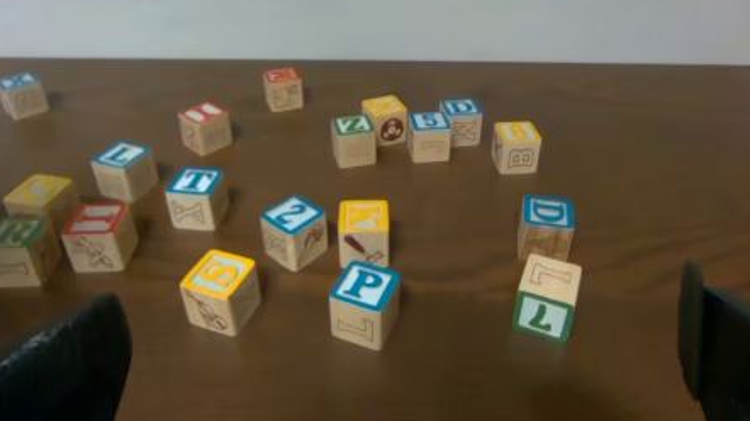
If a plate must go to the right of both the patterned cube seen at <292, 221> and the yellow-faced cube seen at <514, 145> in the image, which one must it go beside, the yellow-faced cube seen at <514, 145> or the patterned cube seen at <292, 221>?
Answer:
the yellow-faced cube
If this photo were flipped upside down, would the yellow-faced cube seen at <514, 145> appear below the patterned cube seen at <292, 221>?
Answer:
yes
Would moving the gripper right in the camera's view bring it closer to the patterned cube seen at <292, 221>?
Answer:
no
Should a rope on the yellow-faced cube seen at <514, 145> be pulled leftwards to centre it in the frame?
Answer:
yes
